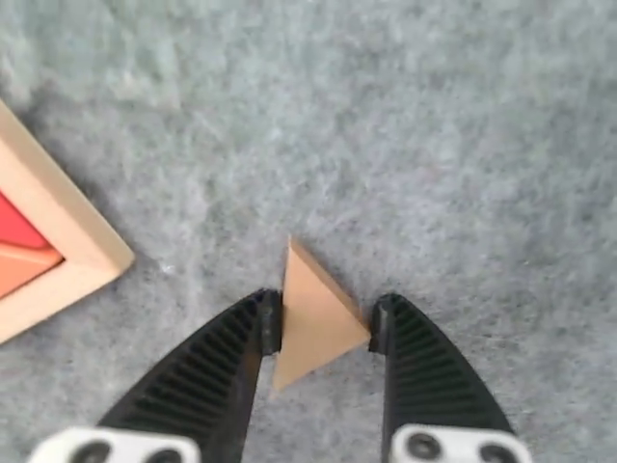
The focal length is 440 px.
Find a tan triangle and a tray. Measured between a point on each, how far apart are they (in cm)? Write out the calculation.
Tan triangle: pixel (310, 329), depth ≈ 11.9 cm
Tray: pixel (61, 240), depth ≈ 10.1 cm
Gap in the image plane ≈ 6.3 cm
Depth gap = 11.9 − 10.1 = 1.8 cm
Total distance = √(gap in the image plane² + depth gap²) = √(6.3² + 1.8²) = 6.6 cm
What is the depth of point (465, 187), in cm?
10.5
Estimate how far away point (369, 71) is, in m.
0.093
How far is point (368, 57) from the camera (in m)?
0.092
